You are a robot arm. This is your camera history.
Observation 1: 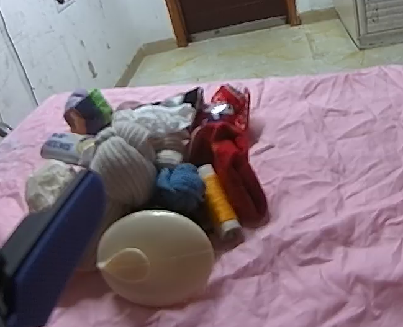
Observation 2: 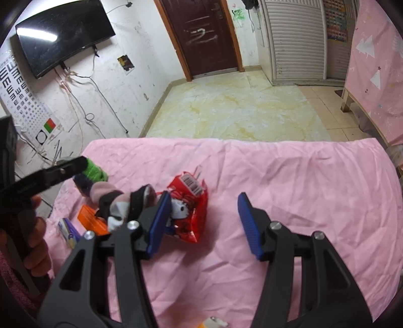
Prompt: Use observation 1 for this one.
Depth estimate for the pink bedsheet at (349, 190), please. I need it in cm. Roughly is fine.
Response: 26 centimetres.

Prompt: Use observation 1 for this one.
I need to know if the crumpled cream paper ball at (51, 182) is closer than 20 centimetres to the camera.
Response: Nope.

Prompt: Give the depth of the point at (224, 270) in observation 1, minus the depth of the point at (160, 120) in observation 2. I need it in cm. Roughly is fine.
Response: -150 centimetres.

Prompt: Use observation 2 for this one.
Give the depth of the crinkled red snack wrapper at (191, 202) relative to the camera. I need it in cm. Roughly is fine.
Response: 12 centimetres.

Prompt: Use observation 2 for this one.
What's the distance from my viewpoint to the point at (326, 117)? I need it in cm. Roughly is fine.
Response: 108 centimetres.

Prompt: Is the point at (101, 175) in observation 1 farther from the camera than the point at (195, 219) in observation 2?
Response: Yep.

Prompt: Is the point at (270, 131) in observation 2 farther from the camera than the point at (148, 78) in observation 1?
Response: Nope.

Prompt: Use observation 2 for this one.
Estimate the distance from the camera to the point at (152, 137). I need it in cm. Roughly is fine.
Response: 158 centimetres.

